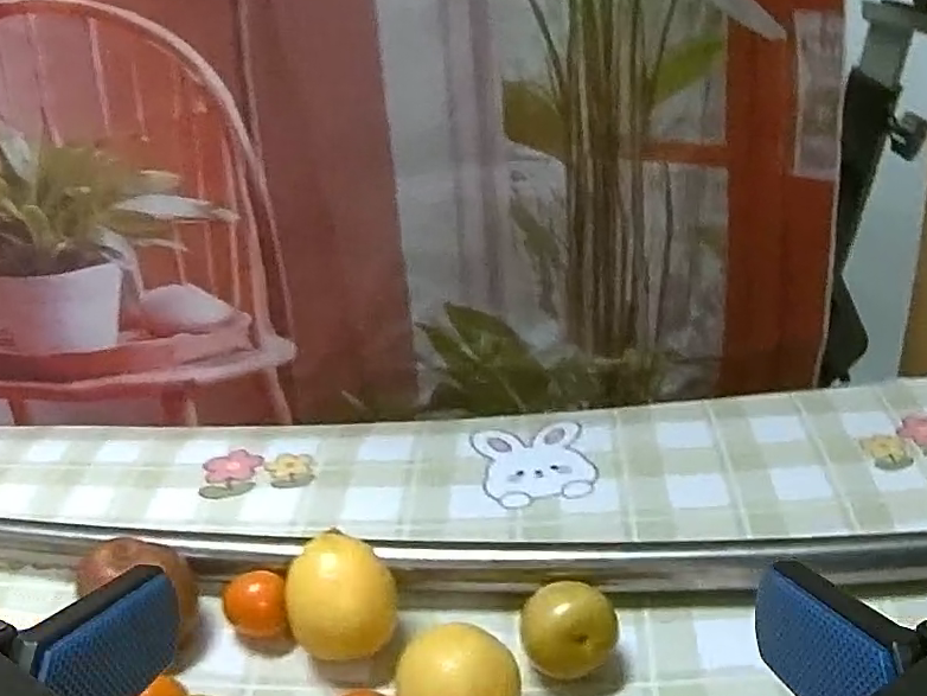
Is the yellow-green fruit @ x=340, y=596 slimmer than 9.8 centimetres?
yes
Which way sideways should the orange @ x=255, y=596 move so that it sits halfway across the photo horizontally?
right
